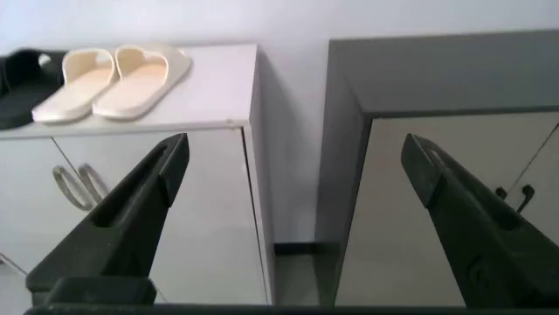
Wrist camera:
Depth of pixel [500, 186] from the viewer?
Approx. 418 mm
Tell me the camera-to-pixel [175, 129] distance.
Approx. 339 mm
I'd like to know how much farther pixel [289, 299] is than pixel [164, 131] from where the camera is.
Approx. 451 mm
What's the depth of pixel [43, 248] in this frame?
Approx. 461 mm
